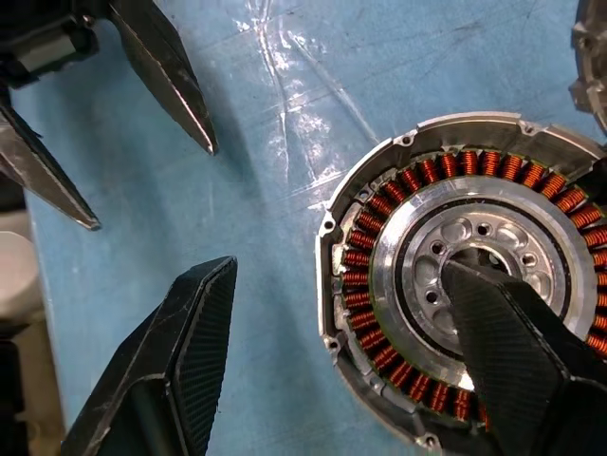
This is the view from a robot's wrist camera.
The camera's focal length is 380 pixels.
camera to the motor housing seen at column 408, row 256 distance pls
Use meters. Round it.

Roughly 0.11 m.

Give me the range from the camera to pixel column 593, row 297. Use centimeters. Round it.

That's 10 cm.

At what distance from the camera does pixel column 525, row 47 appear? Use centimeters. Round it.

Close to 15 cm.

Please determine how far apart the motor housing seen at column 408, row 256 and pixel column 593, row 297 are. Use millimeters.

I'd say 51 mm.

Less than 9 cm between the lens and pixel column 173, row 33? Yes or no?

No

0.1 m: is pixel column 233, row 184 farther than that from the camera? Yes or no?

Yes

